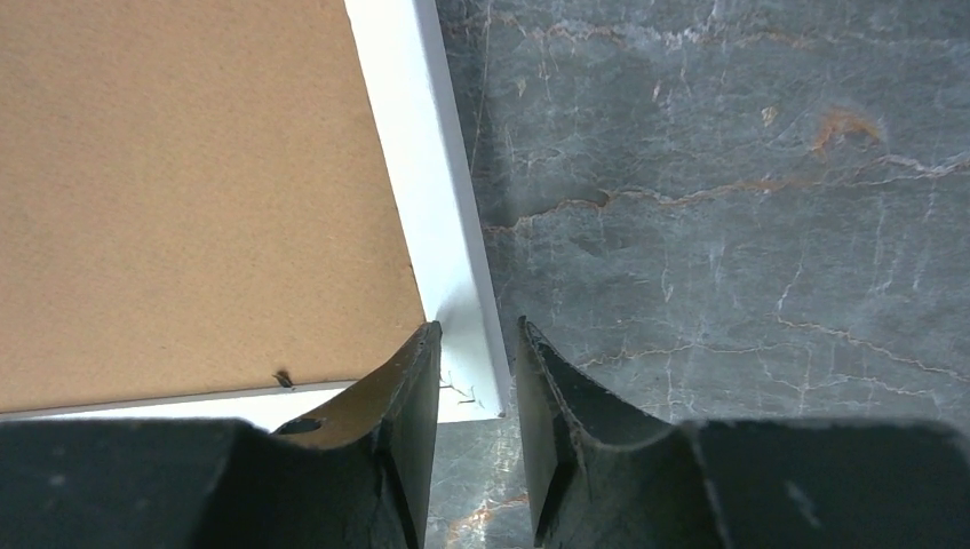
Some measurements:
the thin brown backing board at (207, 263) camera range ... 185 millimetres
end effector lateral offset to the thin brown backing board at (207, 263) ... left: 102 millimetres
